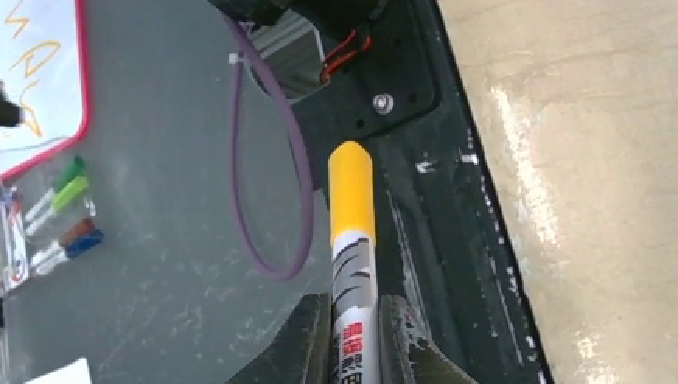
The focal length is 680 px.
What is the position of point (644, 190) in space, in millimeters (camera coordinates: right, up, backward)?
(158, 1, -342)

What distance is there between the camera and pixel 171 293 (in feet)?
1.73

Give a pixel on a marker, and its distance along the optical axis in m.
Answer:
[352, 328], 0.128 m

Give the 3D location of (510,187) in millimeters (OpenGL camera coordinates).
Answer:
(99, 3, -385)

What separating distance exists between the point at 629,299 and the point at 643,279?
1.3 cm

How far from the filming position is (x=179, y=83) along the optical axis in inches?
21.75

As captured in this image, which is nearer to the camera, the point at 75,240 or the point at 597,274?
the point at 597,274

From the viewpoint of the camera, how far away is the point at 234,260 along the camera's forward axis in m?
0.49

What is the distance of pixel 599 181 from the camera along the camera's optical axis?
357 millimetres

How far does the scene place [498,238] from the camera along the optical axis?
38.2 centimetres

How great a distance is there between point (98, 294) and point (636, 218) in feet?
1.43

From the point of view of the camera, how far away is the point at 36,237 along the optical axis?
0.62 metres

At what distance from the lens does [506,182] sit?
387mm

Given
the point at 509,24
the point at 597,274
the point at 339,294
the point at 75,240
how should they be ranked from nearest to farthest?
1. the point at 339,294
2. the point at 597,274
3. the point at 509,24
4. the point at 75,240

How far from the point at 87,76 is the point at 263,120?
0.22 m

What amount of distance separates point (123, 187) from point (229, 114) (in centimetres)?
12.9

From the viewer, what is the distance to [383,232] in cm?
42.2

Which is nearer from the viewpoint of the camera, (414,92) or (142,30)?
(414,92)
